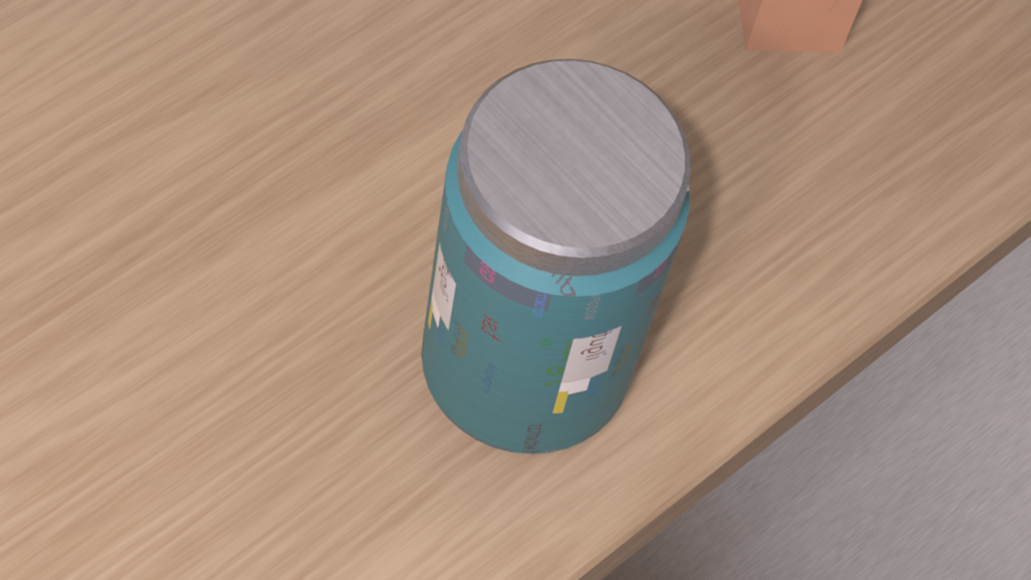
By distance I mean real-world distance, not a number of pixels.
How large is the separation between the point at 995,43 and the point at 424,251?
0.798 ft

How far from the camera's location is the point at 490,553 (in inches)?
27.18

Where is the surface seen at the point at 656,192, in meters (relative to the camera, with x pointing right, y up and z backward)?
(0.040, 0.028, -0.597)

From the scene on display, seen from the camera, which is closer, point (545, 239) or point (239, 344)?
point (545, 239)

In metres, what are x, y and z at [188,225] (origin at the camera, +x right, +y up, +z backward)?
(-0.115, 0.023, -0.736)

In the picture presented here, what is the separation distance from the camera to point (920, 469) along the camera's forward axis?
1587 millimetres

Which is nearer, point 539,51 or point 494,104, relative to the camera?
point 494,104

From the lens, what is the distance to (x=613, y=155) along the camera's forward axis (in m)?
0.602

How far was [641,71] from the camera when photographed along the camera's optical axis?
0.787 meters

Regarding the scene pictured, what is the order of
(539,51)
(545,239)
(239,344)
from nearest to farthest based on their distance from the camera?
(545,239)
(239,344)
(539,51)

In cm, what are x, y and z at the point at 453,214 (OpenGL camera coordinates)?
(-1.8, 2.2, -60.9)

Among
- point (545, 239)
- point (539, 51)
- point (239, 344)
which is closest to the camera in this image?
point (545, 239)

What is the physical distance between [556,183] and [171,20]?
0.238 meters

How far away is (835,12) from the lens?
2.548 feet

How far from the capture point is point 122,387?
0.705m

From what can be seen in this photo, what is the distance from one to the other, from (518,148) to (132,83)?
217mm

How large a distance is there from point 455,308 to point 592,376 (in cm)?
5.0

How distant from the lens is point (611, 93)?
611mm

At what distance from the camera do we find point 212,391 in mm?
707

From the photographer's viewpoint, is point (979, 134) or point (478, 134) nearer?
point (478, 134)

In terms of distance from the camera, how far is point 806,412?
752 mm

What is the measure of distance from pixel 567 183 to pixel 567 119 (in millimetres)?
21

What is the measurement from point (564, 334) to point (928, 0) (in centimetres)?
27.3
